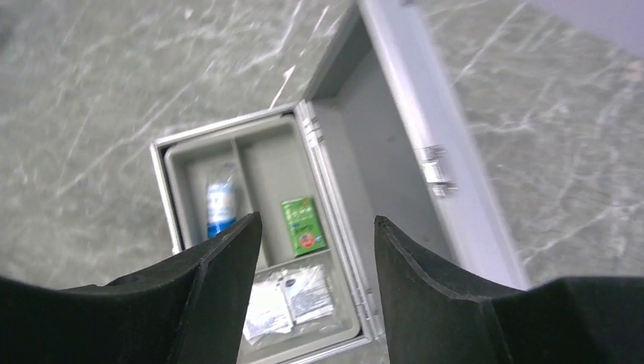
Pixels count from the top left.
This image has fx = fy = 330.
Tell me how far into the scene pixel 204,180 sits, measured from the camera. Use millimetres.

Pixel 204,180 sits about 364 mm away.

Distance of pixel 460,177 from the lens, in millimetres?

Somewhere near 190 mm.

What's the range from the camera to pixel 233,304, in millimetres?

Looks like 107 mm.

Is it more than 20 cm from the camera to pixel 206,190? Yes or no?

Yes.

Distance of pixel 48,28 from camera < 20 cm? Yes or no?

No.

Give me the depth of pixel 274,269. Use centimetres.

Pixel 274,269 sits about 34.8 cm away.

